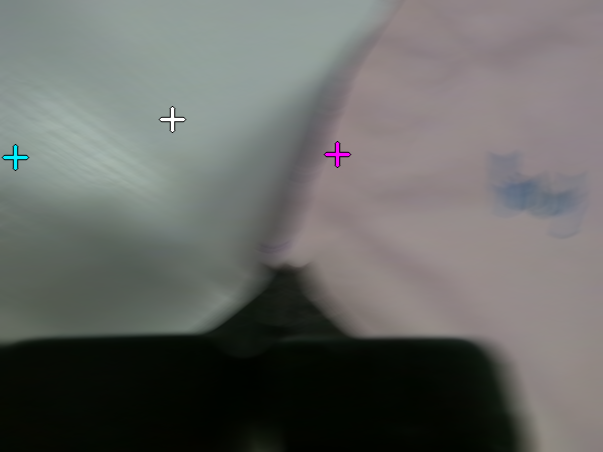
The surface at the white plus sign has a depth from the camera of 15.6 centimeters.
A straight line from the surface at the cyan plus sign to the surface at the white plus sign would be 5.8 centimeters long.
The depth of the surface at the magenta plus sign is 18.9 centimeters.
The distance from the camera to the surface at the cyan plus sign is 13.1 centimeters.
